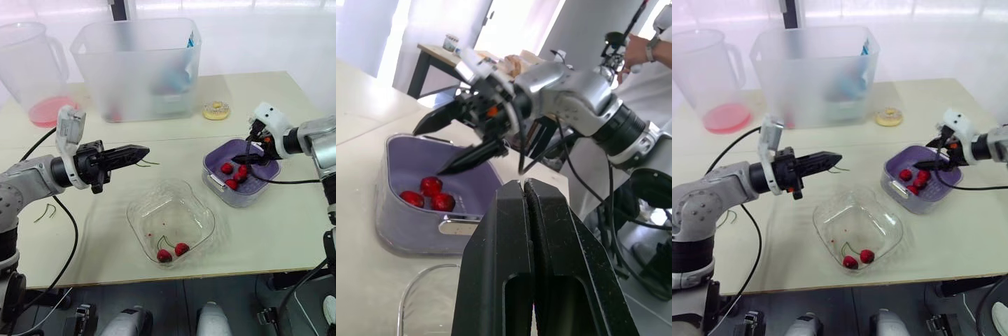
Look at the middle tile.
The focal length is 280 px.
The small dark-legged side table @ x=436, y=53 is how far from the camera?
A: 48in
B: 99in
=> A
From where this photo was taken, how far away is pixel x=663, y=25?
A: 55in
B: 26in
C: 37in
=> C
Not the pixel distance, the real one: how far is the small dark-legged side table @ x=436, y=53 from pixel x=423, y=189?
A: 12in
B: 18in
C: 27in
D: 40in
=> D
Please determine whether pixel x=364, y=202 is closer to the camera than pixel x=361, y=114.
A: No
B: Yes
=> B
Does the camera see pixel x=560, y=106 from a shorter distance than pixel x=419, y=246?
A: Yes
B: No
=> B
